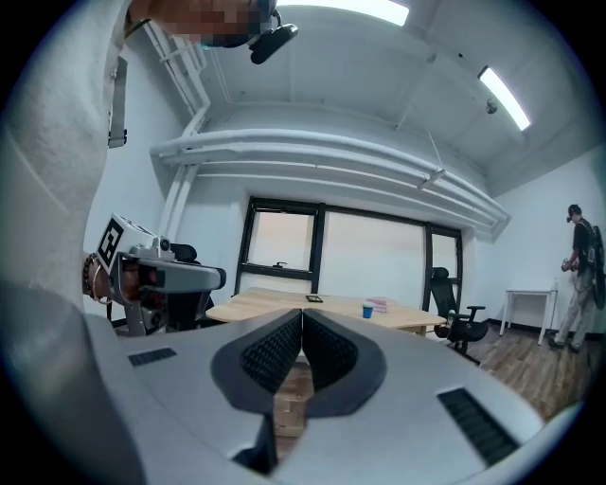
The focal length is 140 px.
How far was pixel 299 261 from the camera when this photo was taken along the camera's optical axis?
168.7 centimetres

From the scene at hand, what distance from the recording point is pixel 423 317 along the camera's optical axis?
2.243 feet

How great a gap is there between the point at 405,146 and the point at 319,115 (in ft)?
4.272

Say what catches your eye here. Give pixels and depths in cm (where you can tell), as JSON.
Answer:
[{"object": "small blue paper cup", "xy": [368, 310], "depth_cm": 74.0}, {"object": "light wooden table", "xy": [285, 306]}]

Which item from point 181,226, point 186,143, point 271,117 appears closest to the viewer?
point 186,143

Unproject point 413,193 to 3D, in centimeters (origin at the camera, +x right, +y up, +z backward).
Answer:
(140.5, 54.8, -154.1)

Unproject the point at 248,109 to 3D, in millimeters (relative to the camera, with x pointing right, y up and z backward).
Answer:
(-797, 1829, -1586)

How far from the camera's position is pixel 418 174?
1.209 meters

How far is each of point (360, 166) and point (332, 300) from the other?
1242 millimetres

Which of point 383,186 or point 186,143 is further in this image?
point 383,186

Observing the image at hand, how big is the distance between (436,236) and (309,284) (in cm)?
215.5

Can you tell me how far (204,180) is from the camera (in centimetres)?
148.0

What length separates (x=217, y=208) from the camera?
1.430 metres

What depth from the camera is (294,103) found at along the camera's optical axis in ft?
5.186

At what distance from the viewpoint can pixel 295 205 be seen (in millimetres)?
1738

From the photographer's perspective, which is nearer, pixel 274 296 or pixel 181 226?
pixel 274 296

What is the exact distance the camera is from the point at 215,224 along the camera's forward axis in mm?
1405

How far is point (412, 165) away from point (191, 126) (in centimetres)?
225.5
